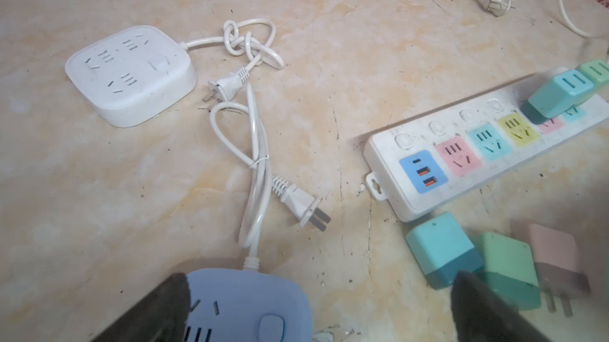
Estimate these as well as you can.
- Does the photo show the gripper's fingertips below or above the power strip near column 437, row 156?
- In the photo, the gripper's fingertips are below the power strip near column 437, row 156.
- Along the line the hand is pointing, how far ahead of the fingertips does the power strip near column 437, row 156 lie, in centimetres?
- I'd say 15.5 cm.
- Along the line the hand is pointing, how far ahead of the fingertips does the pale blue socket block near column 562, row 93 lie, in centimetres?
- I'd say 18.4 cm.
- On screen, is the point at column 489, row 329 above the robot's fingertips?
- No.
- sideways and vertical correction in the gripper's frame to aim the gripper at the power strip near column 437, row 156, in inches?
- Shift 4.4 in to the right and 1.6 in down.
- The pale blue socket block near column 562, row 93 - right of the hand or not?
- yes
